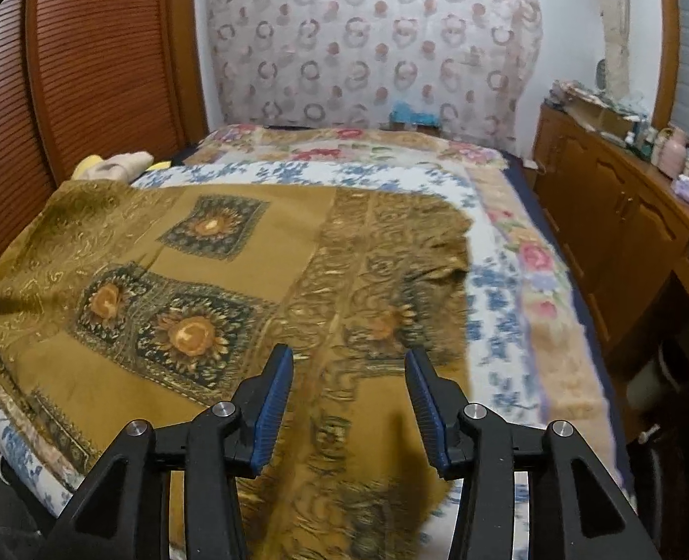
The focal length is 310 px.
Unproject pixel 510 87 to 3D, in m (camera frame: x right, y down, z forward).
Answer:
(1.058, -1.225, 1.454)

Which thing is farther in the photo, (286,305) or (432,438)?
(286,305)

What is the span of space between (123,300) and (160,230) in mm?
109

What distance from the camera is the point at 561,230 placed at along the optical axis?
1383mm

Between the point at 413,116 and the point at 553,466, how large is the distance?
2.018 metres

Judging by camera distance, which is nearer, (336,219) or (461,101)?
(336,219)

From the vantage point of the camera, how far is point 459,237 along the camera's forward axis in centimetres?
20.8

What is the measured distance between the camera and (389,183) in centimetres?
35.2

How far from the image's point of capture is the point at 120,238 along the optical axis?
0.287 meters

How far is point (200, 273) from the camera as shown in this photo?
0.238m

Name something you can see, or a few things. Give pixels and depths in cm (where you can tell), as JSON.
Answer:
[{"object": "blue-flowered bedspread", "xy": [499, 321], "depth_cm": 20.0}, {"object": "wooden dresser", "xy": [622, 227]}]

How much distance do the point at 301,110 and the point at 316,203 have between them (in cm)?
196.3

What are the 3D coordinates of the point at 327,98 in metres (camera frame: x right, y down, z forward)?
(-0.120, -1.238, 1.821)

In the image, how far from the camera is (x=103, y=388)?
146 millimetres

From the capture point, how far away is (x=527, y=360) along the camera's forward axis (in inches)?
6.84

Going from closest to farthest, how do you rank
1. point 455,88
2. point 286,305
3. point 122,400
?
point 122,400, point 286,305, point 455,88

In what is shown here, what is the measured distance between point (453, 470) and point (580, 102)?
182.4 cm

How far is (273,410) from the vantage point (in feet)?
0.283
